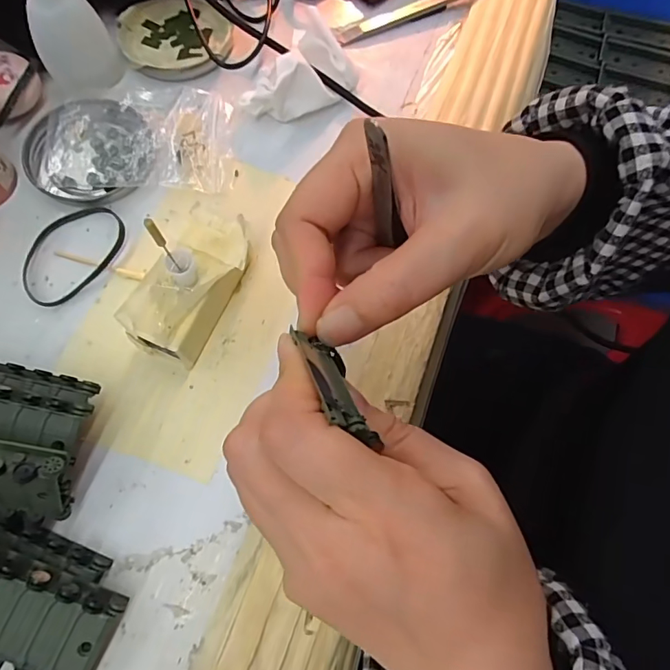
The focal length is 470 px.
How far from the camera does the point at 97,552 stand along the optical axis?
23.6 centimetres

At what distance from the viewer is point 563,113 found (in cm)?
20.6

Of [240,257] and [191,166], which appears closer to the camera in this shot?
[240,257]

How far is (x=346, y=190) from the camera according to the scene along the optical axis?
0.17 meters

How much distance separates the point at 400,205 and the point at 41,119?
27.7 centimetres

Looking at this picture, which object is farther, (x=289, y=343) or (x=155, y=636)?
(x=155, y=636)

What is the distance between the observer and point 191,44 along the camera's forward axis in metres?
0.35

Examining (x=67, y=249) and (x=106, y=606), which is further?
(x=67, y=249)

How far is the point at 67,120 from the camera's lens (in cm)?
31.2

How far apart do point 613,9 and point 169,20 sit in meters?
0.56

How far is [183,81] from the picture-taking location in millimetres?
326

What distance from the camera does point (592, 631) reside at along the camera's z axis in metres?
0.17

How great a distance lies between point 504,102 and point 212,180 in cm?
21.1

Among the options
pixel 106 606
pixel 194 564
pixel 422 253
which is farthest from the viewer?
pixel 194 564

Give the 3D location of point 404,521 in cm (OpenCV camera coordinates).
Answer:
(1.9, 5.1, 13.0)

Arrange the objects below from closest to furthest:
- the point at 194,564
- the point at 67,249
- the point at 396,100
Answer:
1. the point at 194,564
2. the point at 67,249
3. the point at 396,100

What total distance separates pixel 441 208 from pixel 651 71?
611mm

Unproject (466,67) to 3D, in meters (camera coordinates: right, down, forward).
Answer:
(0.096, -0.195, 0.345)

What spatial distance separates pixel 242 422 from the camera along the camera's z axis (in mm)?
154

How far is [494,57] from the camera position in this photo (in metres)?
0.35

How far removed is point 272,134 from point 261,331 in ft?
0.48

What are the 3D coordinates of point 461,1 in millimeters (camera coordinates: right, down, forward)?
(99, -261, 371)

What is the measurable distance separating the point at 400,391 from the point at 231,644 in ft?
0.49
